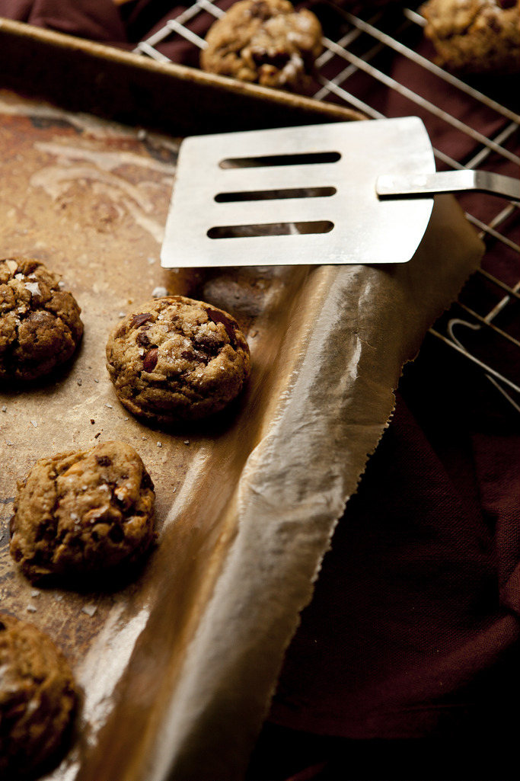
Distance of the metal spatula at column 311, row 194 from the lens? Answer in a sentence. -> In this image, the depth of the metal spatula at column 311, row 194 is roughly 33.2 cm.
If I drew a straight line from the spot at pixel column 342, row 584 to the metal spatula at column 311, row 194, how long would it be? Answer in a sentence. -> The vector from the spot at pixel column 342, row 584 to the metal spatula at column 311, row 194 has a length of 15.4 cm.
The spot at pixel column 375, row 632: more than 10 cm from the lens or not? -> Yes.
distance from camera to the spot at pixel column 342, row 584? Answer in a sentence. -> From the viewpoint of this photo, the spot at pixel column 342, row 584 is 29.5 cm away.
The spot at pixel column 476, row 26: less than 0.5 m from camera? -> Yes.
